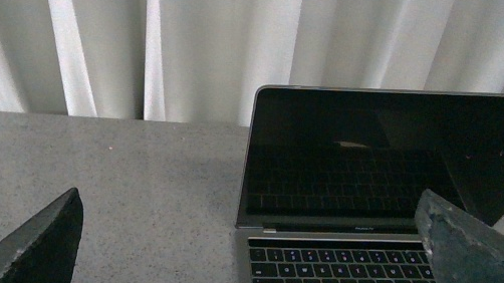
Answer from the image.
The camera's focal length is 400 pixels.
Query: In the image from the wrist camera, what shift lines the gripper up on the laptop in cm? Format: JSON Count right and down as positive.
Result: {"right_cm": 12.4, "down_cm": 27.7}
Query: From the fingertips, how far forward (along the gripper axis) is the laptop in cm? Format: JSON
Result: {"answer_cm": 19.8}
